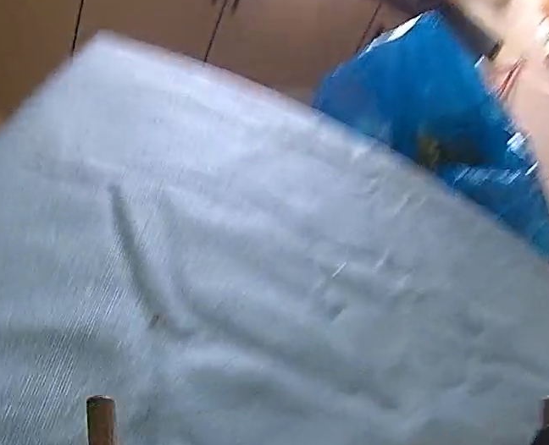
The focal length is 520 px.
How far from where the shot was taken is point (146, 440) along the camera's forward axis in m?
0.20

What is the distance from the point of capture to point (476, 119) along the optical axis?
81.0 cm

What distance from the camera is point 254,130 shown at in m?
0.45

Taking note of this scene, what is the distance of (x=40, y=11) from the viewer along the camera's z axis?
1.32 m

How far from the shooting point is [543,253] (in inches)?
29.43

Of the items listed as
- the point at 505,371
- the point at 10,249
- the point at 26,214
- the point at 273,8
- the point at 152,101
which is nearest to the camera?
the point at 10,249

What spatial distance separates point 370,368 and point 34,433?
0.20 meters

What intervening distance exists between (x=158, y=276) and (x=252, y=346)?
0.06 meters

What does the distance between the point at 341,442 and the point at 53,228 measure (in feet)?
0.63

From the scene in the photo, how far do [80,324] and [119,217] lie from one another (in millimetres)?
85

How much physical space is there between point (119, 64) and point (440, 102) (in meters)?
0.54

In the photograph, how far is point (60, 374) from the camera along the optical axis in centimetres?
20.5

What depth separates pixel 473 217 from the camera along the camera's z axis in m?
0.55

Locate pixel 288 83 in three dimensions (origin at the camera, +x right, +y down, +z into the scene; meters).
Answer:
(0.059, -0.400, 1.471)

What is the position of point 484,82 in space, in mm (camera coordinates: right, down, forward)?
(350, -241, 784)

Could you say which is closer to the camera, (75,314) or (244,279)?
(75,314)

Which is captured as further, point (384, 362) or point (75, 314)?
point (384, 362)

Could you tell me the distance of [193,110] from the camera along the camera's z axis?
17.12 inches

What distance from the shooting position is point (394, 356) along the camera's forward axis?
12.64 inches

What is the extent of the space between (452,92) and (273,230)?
56.9cm

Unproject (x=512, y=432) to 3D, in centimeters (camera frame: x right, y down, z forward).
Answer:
(18.5, 13.3, 33.4)

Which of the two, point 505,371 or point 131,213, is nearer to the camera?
point 131,213

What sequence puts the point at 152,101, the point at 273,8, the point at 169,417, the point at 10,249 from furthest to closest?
the point at 273,8, the point at 152,101, the point at 10,249, the point at 169,417
